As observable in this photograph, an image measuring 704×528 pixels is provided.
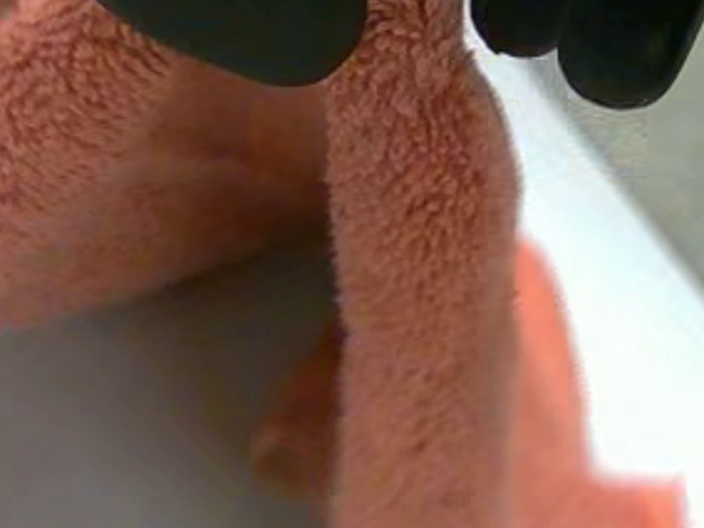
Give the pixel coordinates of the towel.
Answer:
[417,291]

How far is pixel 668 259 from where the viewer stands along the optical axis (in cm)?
71.8

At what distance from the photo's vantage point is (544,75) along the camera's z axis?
0.819 m

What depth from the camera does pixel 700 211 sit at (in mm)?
715

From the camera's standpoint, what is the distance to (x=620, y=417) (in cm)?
50.7

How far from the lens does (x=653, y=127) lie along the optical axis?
746 mm
